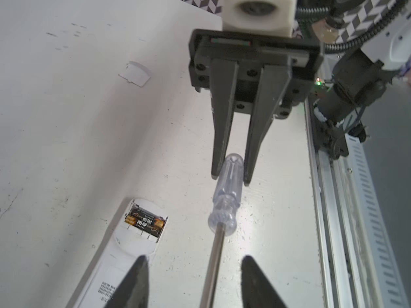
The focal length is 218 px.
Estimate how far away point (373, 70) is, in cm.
36.5
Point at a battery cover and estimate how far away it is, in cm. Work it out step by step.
Position in the image: (135, 73)
Opposite edges: (126, 66), (146, 81)
Size in the image = √((146 − 126)² + (81 − 66)²) = 25 px
Real size ≈ 5.1 cm
Distance = focal length × real size / size in the image = 218 × 5.1 / 25 = 44.5 cm
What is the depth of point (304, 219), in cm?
34.5
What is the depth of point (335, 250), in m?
0.328
